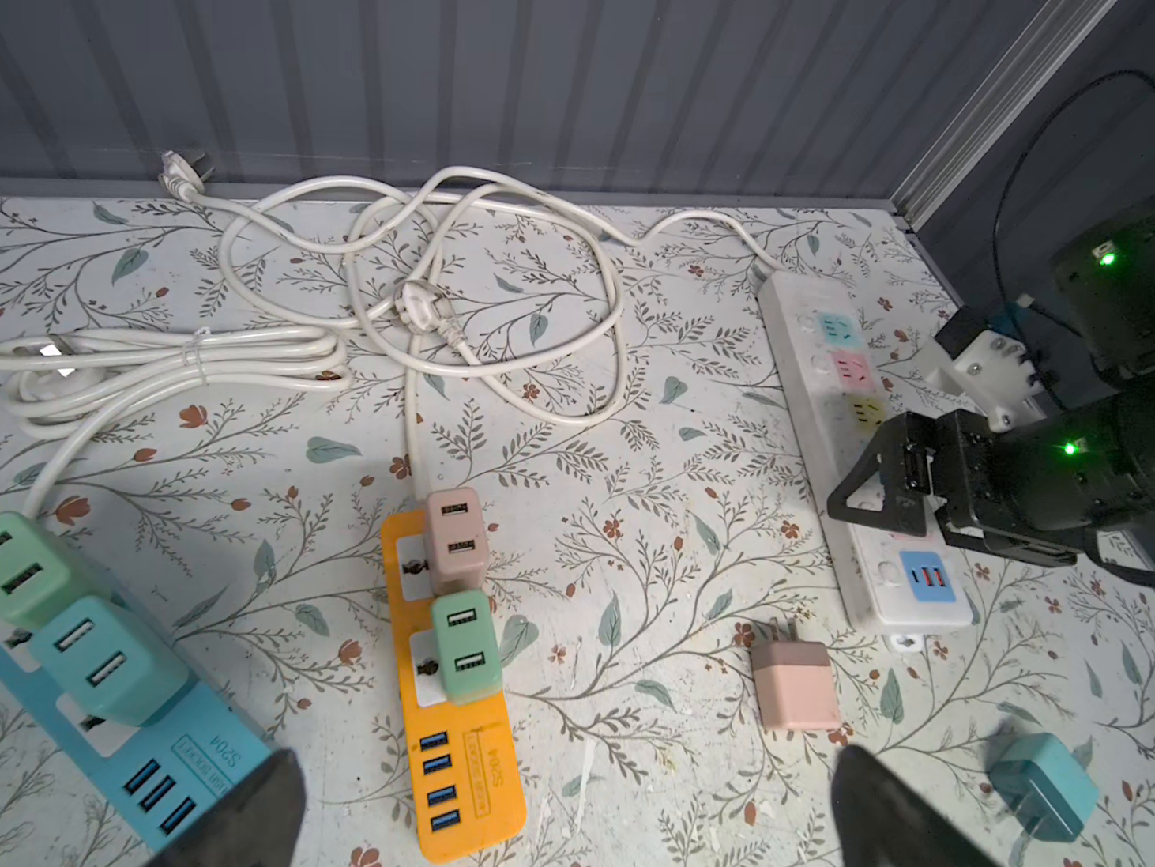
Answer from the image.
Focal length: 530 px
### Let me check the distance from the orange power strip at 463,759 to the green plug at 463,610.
roughly 2.8 inches

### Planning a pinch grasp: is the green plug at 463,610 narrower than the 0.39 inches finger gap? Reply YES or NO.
NO

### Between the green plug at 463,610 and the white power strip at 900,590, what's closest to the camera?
the green plug

